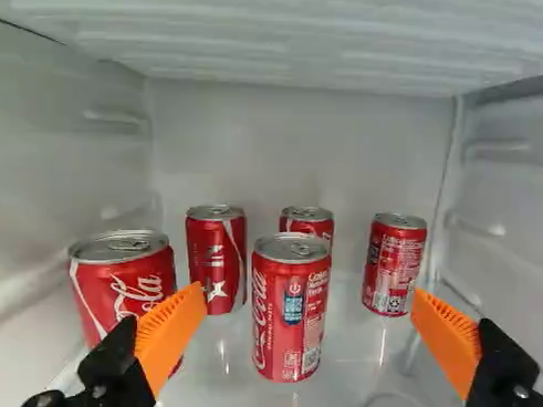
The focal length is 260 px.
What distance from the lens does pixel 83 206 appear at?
0.238 metres

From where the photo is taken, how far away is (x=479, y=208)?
0.896 feet

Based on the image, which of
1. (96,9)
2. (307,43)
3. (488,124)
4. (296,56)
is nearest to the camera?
(96,9)

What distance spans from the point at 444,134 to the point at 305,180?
18.1 centimetres

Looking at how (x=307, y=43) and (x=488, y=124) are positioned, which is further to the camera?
(x=488, y=124)

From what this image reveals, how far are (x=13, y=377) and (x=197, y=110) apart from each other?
0.275 metres

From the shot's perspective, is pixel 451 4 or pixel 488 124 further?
pixel 488 124

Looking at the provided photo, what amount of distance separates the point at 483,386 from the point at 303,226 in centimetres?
17.9

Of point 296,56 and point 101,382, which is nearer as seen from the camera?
point 101,382

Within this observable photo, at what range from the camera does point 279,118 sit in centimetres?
32.3

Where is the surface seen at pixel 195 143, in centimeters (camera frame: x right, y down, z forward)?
(-8.6, -6.8, 33.6)

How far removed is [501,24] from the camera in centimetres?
10.4

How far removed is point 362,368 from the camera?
1.190 feet

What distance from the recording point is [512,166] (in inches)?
9.20

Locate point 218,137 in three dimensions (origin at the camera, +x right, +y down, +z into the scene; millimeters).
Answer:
(-60, -75, 333)

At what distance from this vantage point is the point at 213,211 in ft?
0.879

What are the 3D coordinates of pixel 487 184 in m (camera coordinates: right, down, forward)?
(0.239, -0.023, 0.265)

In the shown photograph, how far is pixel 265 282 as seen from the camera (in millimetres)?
173

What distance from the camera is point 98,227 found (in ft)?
0.835

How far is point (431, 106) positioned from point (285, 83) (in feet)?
0.574

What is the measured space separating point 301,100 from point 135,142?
0.603 ft

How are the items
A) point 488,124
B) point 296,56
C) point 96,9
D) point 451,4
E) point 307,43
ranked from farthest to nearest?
point 488,124
point 296,56
point 307,43
point 96,9
point 451,4

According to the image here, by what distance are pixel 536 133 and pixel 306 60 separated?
216 millimetres
